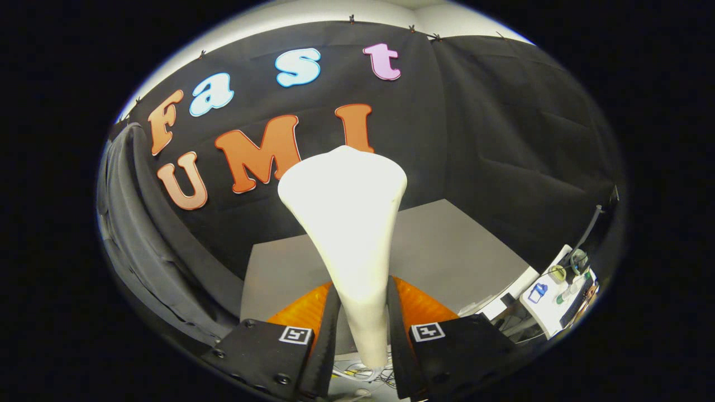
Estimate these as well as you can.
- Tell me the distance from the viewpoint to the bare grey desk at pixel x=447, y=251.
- approx. 0.343 m
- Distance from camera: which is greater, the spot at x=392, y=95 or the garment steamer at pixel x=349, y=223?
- the spot at x=392, y=95
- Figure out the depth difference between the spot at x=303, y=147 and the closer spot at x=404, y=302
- approx. 0.671 m
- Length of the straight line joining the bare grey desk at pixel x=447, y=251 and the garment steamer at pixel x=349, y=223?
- approx. 0.311 m
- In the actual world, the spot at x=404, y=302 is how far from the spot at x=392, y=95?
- approx. 0.978 m
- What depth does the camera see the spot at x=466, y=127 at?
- approx. 0.809 m
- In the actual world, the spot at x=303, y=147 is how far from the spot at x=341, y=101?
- approx. 0.307 m
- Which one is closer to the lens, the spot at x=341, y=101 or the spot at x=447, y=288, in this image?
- the spot at x=447, y=288
